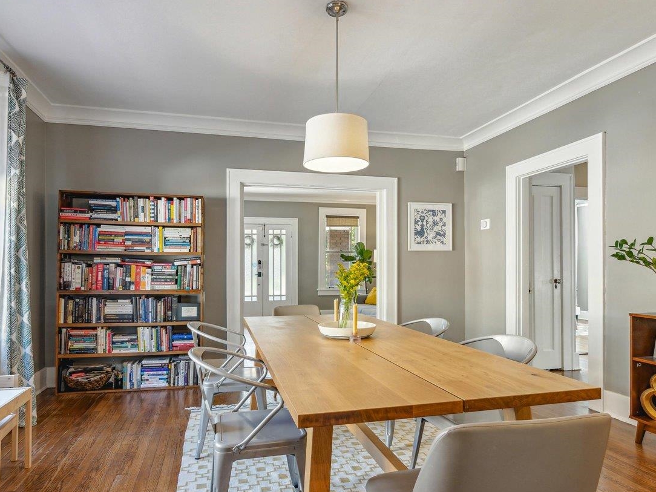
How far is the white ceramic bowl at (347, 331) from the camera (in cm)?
229.1
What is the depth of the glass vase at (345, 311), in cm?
232.4
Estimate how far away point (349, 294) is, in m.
2.17
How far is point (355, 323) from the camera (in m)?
2.26
